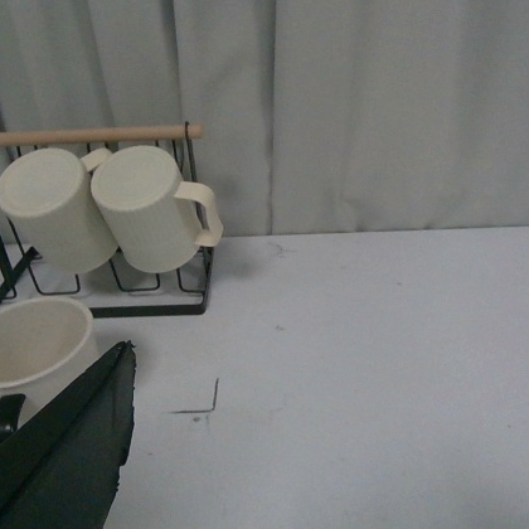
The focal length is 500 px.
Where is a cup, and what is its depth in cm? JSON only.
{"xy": [141, 194], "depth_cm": 41.1}
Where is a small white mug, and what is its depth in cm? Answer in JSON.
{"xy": [43, 189], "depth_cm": 41.4}
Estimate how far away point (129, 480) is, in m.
0.356
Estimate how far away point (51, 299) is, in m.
0.395
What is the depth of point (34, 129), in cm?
54.4
